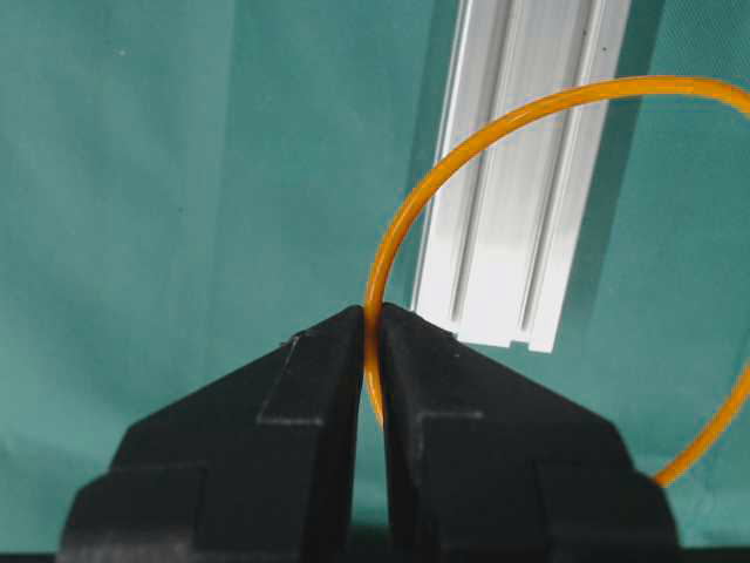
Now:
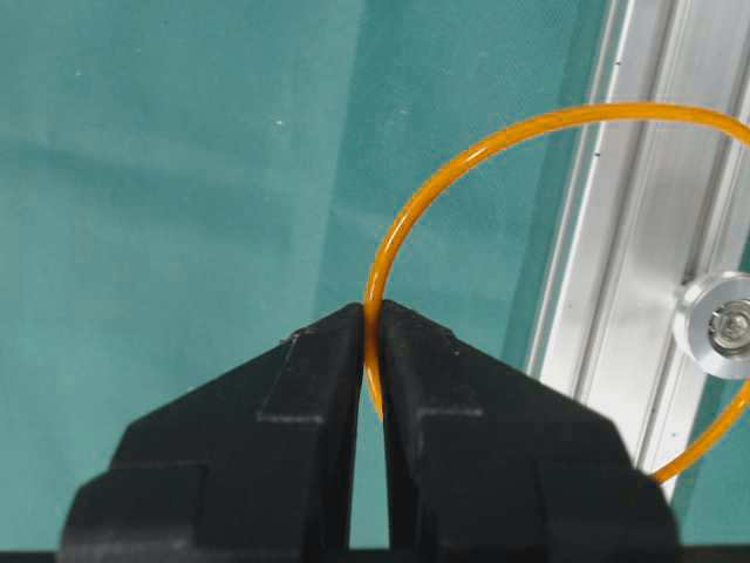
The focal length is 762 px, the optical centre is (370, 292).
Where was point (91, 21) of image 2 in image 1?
out of view
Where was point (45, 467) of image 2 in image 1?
out of view
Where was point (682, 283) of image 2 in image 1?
out of view
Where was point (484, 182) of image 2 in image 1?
out of view
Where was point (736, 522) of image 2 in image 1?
[681, 159]
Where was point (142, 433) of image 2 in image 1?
on the gripper
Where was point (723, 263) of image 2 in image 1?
out of view
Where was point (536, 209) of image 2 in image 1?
out of view
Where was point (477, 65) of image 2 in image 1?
out of view
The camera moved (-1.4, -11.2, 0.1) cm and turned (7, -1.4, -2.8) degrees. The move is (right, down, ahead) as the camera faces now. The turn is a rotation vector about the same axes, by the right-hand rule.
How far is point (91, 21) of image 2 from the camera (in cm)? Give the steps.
Same point in image 1: out of view, so can't triangulate
Depth ≈ 27.7 cm
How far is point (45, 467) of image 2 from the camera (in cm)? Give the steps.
Same point in image 1: out of view, so can't triangulate
Depth ≈ 32.4 cm
